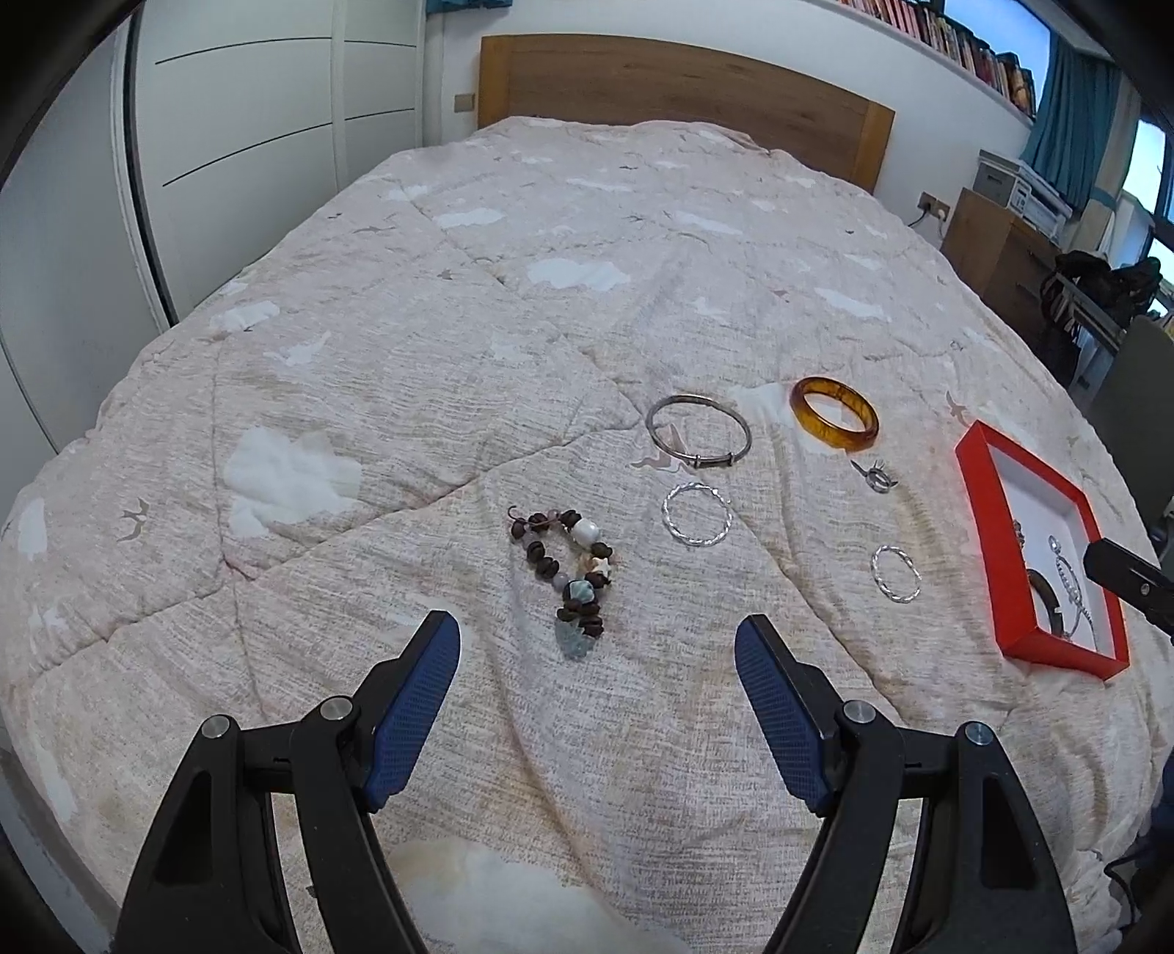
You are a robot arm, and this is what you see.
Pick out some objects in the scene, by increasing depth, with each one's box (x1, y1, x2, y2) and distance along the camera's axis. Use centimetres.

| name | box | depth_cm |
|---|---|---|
| beaded bracelet | [508, 506, 613, 640] | 20.3 |
| silver ring | [850, 459, 899, 494] | 27.2 |
| amber bangle | [790, 376, 879, 452] | 29.1 |

